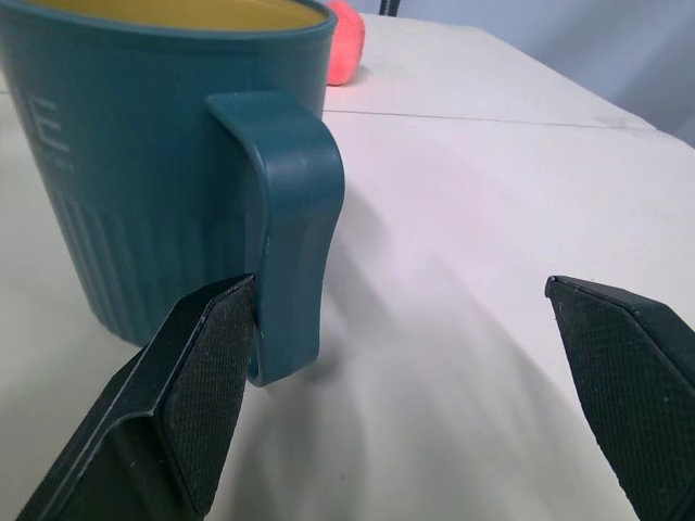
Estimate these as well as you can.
Can you tell me which is farther away, the surface at [118, 45] or the surface at [202, 258]?
Of the pair the surface at [118, 45] and the surface at [202, 258], the one farther out is the surface at [202, 258].
Can you tell me which is farther away, the surface at [185, 183] or the surface at [641, 464]?
Of the pair the surface at [185, 183] and the surface at [641, 464], the one farther out is the surface at [185, 183].
Can you tell me which is farther away, the surface at [302, 385] or the surface at [318, 192]?
Of the pair the surface at [302, 385] and the surface at [318, 192], the one farther out is the surface at [302, 385].
Please report the distance between the lens and the surface at [163, 180]. Roughly is fine.
The estimated depth of the surface at [163, 180] from the camera is 9 centimeters.
